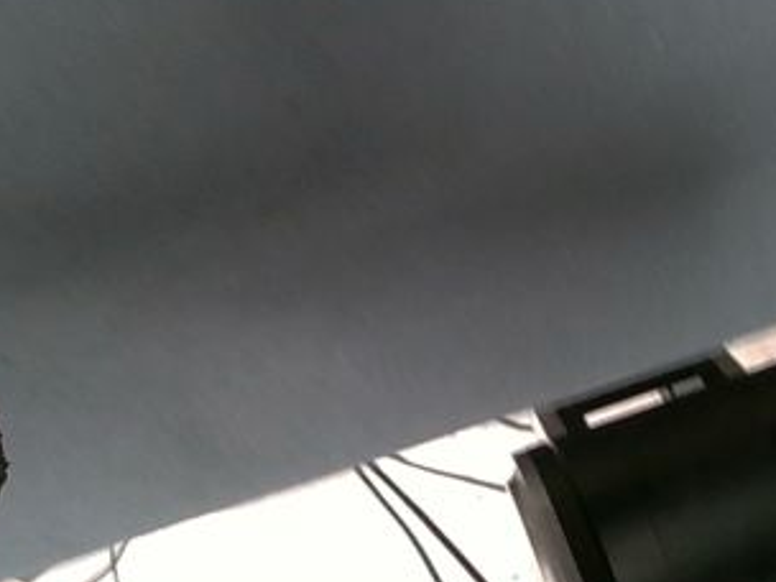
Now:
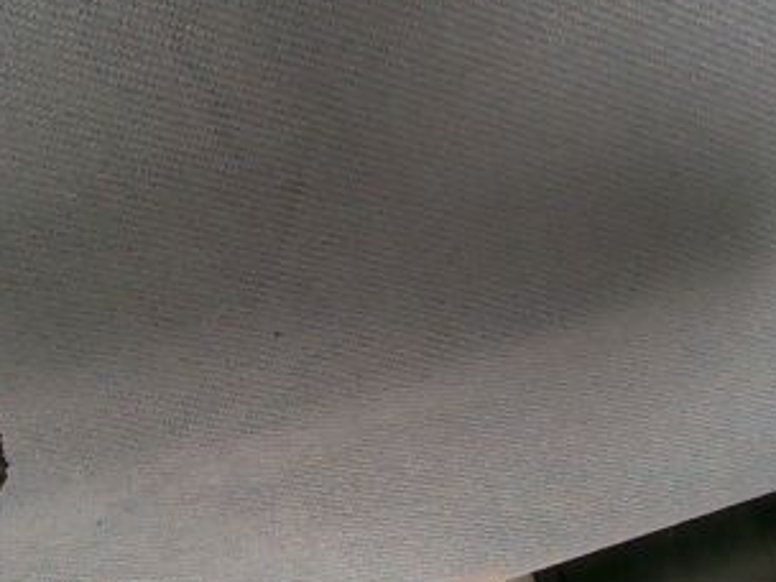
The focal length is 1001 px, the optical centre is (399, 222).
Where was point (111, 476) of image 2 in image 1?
[118, 266]
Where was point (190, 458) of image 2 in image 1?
[200, 249]
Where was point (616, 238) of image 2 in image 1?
[640, 5]
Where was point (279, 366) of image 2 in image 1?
[291, 142]
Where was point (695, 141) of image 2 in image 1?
out of view
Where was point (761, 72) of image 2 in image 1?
out of view
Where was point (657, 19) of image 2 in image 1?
out of view
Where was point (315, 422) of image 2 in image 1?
[329, 212]
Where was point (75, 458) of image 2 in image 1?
[81, 243]
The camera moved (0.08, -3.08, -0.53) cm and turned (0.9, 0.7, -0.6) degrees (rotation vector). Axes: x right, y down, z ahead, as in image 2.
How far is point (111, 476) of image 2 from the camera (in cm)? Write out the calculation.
Match in image 1: (118, 266)
Lens distortion: small
Without the rotation = (118, 266) rotated by (-0.9, -0.7, 0.6) degrees = (104, 279)
Disparity in y = 279 - 476 = -197 px
Pixels from centre = 279 - 222 = 57 px
Depth = (focal length · move down - pixels from centre · move ahead) / disparity = (1001 · (-3.08) - 57 · (-0.53)) / (-197) = (-3083.08 - (-30.21)) / (-197) = -3052.87 / (-197) = 15.5 cm
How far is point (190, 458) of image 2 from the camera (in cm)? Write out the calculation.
Match in image 1: (200, 249)
Lens distortion: small
Without the rotation = (200, 249) rotated by (-0.9, -0.7, 0.6) degrees = (187, 263)
Disparity in y = 263 - 458 = -195 px
Pixels from centre = 263 - 222 = 41 px
Depth = (focal length · move down - pixels from centre · move ahead) / disparity = (1001 · (-3.08) - 41 · (-0.53)) / (-195) = (-3083.08 - (-21.73)) / (-195) = -3061.35 / (-195) = 15.7 cm
